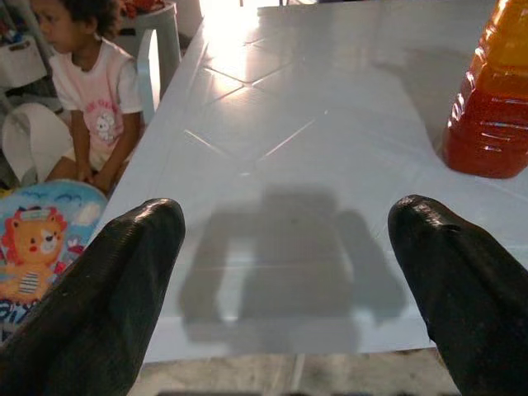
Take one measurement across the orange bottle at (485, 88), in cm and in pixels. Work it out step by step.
Actual size ~ 9.6 cm
Endpoints: (485, 27), (485, 176)
Apparent size = 176 - 27 = 149 px
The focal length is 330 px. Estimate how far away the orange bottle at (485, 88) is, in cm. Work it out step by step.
Depth = focal length * actual size / apparent size = 330 * 9.6 / 149 = 21.3 cm
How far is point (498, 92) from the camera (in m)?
0.198
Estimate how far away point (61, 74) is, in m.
0.925
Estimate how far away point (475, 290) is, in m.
0.065
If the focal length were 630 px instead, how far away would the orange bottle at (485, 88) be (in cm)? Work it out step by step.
Depth = focal length * actual size / apparent size = 630 * 9.6 / 149 = 40.6 cm
